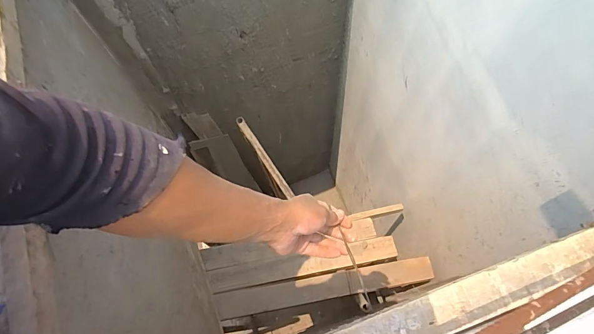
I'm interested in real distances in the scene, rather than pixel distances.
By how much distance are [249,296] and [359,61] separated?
1297 millimetres

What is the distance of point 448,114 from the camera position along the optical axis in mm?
1328

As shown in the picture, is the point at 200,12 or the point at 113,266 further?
the point at 200,12

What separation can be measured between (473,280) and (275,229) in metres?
0.27

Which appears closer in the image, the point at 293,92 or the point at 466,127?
the point at 466,127

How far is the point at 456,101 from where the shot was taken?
4.050 ft

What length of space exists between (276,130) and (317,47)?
80.9cm

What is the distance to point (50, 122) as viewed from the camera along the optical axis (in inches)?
9.66

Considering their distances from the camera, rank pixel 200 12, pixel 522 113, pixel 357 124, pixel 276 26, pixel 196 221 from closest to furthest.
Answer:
pixel 196 221
pixel 522 113
pixel 200 12
pixel 276 26
pixel 357 124

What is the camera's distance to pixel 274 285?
5.554 ft

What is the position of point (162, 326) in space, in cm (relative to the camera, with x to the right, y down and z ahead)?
(-37.0, 43.7, 100.3)

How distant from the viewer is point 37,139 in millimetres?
235

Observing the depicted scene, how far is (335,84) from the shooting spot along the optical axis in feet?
7.71

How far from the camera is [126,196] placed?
30.2 cm

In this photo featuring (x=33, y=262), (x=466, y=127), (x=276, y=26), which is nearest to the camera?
(x=33, y=262)

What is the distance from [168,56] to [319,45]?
81.4 cm

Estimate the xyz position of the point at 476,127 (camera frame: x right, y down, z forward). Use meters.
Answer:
(0.580, -0.128, 1.180)

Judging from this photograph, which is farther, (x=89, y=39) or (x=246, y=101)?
(x=246, y=101)

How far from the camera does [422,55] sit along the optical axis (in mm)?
1353

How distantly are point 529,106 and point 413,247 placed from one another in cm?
117.0

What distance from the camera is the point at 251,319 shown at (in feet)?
5.40

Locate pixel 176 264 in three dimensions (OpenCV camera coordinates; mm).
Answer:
(-418, 340, 1270)

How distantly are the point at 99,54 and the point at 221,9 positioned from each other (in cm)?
53.9
